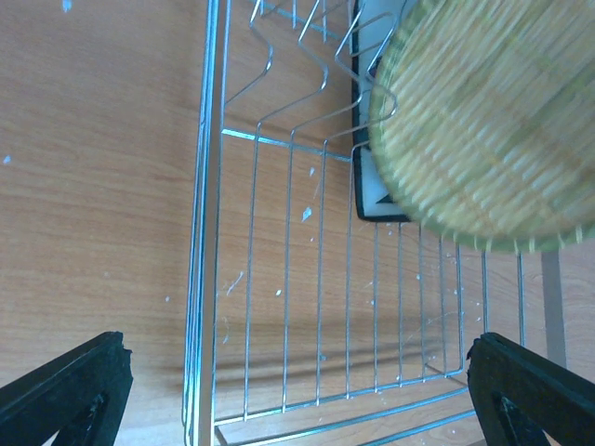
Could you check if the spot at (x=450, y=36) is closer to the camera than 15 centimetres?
No.
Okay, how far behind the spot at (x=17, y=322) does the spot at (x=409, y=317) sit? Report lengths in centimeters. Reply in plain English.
Measured from the camera, the spot at (x=409, y=317) sits behind the spot at (x=17, y=322) by 16.4 centimetres.
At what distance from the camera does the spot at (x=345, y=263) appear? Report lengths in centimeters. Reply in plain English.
From the look of it, the spot at (x=345, y=263) is 33.0 centimetres from the camera.
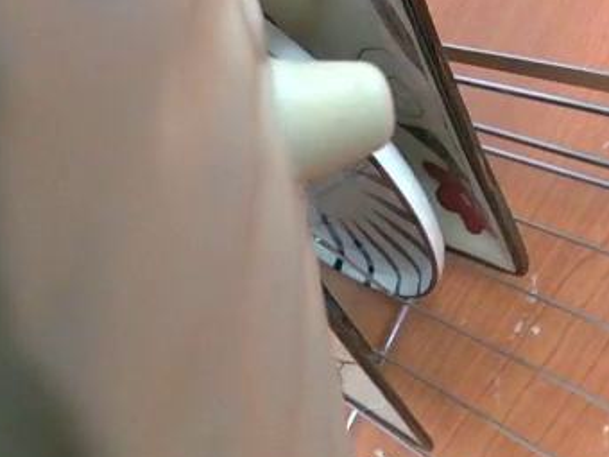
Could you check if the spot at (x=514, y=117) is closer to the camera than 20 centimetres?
No.
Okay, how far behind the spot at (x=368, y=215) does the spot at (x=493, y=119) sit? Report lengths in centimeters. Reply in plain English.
Measured from the camera, the spot at (x=493, y=119) sits behind the spot at (x=368, y=215) by 7.4 centimetres.
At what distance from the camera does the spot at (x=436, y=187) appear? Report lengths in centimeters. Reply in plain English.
From the look of it, the spot at (x=436, y=187) is 31.4 centimetres from the camera.
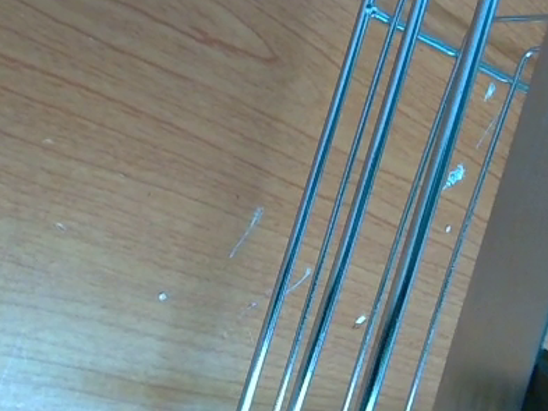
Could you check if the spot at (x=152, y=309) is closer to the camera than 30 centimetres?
Yes.
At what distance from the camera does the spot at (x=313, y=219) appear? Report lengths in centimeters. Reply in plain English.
From the look of it, the spot at (x=313, y=219) is 20.2 centimetres from the camera.
